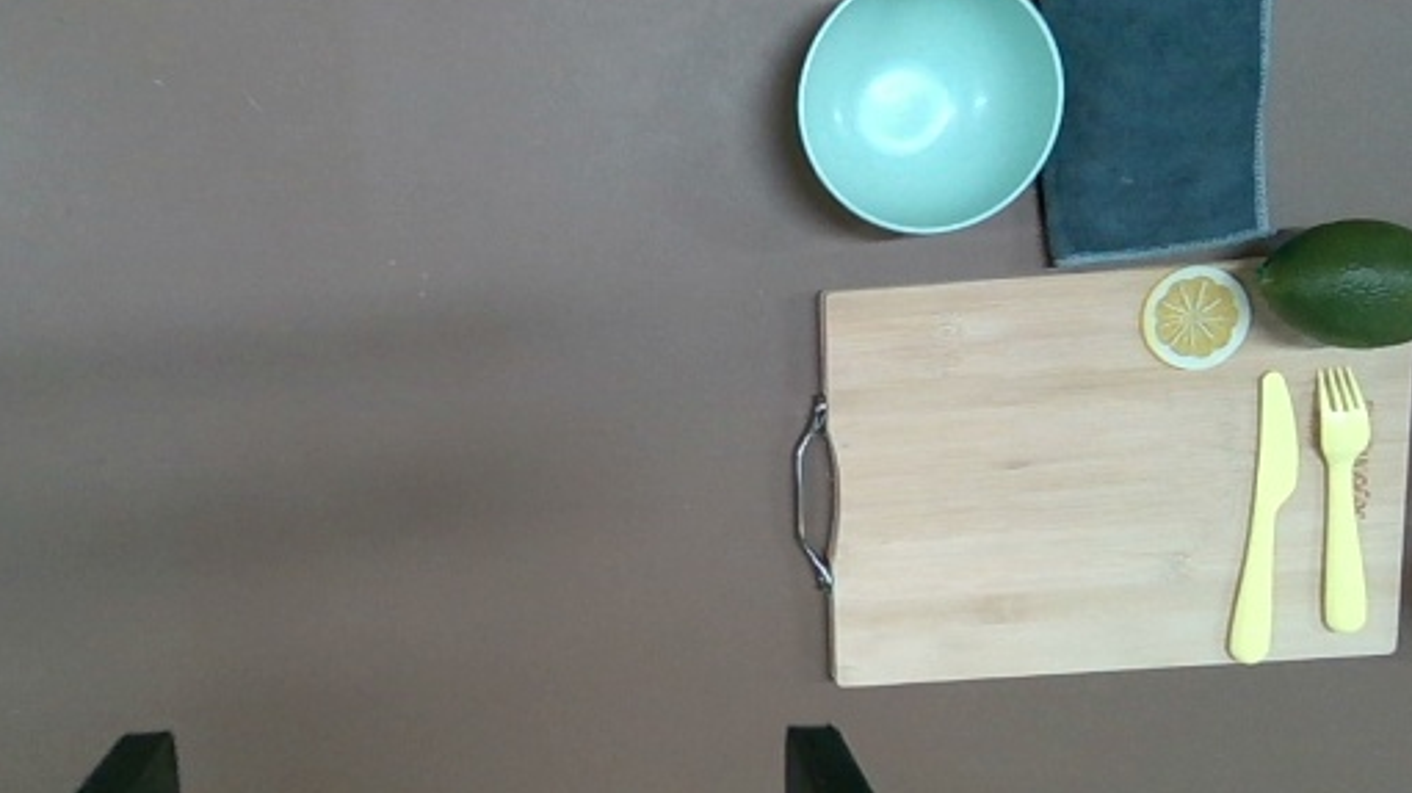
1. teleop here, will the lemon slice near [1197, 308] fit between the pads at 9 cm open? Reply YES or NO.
YES
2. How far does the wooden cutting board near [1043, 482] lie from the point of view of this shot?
It's roughly 60.7 cm from the lens.
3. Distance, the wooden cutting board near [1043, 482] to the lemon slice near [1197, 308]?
Close to 12.6 cm.
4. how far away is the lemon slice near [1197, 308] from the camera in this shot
Roughly 58.5 cm from the viewpoint.
